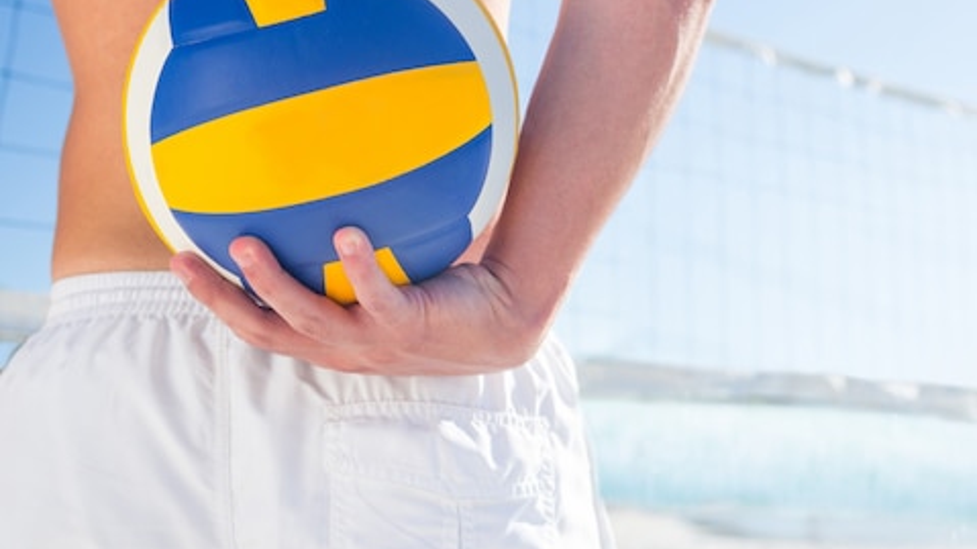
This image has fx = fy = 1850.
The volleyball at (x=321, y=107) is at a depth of 96.2 cm.
